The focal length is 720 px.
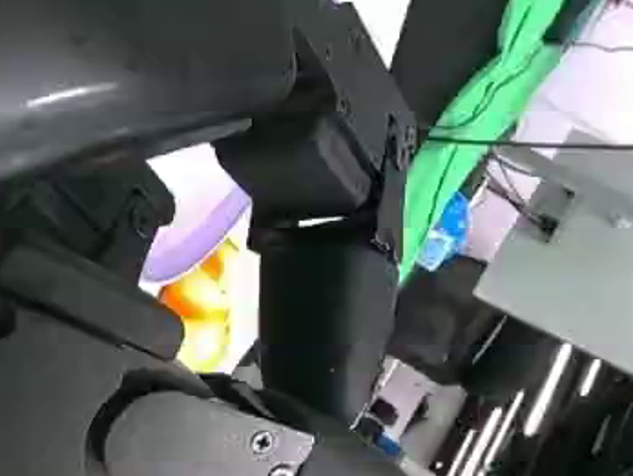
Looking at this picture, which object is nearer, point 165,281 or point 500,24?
point 165,281

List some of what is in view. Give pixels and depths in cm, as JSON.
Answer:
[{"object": "plate", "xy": [205, 221], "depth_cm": 44.1}]

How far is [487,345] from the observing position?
6.926 feet

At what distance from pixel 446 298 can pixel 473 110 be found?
1.41 m

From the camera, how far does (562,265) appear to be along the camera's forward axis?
125.2cm

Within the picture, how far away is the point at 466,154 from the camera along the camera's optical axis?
0.90 metres

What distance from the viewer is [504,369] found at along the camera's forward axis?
6.736 feet

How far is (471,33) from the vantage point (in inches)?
26.19

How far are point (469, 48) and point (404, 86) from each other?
8.3cm

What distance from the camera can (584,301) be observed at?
121.0 cm

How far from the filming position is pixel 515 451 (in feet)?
16.64

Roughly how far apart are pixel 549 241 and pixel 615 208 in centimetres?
13.3

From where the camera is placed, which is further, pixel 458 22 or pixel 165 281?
pixel 458 22

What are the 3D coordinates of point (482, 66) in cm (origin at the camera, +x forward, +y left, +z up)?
(69.1, -15.6, 16.1)

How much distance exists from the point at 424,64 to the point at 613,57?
1.22 meters

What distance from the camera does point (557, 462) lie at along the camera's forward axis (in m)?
4.70

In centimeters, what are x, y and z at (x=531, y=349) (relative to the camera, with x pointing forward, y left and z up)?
(204.0, -61.2, -32.0)
